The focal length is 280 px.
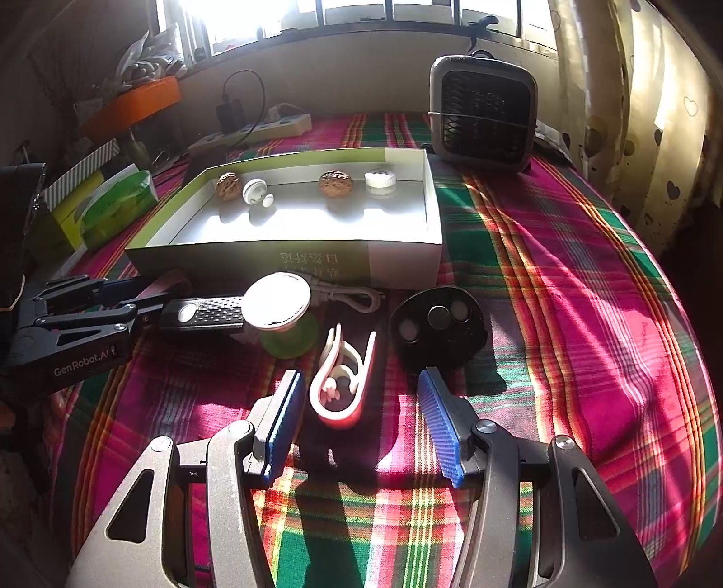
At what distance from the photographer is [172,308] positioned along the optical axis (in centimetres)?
14.2

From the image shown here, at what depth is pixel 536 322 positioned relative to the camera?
0.139m

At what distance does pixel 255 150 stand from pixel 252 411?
424mm

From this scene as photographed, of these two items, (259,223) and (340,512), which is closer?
(340,512)

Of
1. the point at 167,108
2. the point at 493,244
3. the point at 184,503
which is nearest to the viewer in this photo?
the point at 184,503

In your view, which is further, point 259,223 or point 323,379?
point 259,223

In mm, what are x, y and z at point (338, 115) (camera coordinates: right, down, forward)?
(-44, -394, 488)

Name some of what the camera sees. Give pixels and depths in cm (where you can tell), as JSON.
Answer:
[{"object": "black remote", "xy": [204, 312], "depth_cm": 13.6}, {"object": "white cable", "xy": [348, 294]}, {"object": "open green-and-white box", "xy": [402, 263], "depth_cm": 14.5}, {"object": "green spool", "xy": [278, 301], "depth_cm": 12.6}]

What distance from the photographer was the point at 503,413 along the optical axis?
110 mm

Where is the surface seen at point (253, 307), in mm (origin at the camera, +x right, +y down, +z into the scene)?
(-50, 2, 125)

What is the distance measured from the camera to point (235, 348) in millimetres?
146

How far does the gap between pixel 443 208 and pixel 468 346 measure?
0.472 ft

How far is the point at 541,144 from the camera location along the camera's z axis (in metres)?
0.317

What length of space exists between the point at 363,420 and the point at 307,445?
0.091ft

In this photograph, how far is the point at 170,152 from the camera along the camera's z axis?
485 millimetres

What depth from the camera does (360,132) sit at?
1.274ft

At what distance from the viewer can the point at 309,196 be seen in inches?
9.62

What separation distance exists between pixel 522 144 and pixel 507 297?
196mm
